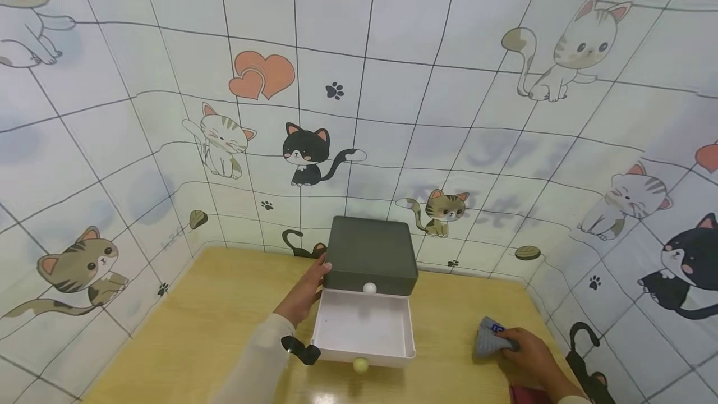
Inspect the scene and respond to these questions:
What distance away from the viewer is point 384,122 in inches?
21.09

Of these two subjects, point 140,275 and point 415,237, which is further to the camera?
point 415,237

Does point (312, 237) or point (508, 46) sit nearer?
point (508, 46)

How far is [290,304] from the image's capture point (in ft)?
1.601

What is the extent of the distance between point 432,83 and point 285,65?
10.53 inches

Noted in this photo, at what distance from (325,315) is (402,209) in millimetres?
348

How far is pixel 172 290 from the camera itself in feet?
2.176

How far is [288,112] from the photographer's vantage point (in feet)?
1.781

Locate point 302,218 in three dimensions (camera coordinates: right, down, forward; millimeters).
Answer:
(-140, 45, 716)

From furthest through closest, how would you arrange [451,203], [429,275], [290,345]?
[429,275], [451,203], [290,345]

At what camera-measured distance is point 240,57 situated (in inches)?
18.65

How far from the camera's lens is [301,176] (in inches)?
25.14

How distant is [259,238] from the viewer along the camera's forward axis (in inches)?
31.33

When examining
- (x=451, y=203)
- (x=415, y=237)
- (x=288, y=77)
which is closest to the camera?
(x=288, y=77)

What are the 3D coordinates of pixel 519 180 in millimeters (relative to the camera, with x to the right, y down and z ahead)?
(404, -62, 652)

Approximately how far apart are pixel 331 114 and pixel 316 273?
1.151ft

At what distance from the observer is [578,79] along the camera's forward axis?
507 mm

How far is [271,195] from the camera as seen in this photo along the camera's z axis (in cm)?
66.9

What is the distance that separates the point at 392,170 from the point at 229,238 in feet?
1.747

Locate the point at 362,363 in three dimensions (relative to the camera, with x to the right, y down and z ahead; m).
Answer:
(0.014, 0.328, 0.491)

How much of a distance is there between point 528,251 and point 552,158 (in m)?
0.311

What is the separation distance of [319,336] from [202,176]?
1.613 feet

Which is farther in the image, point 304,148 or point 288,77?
point 304,148
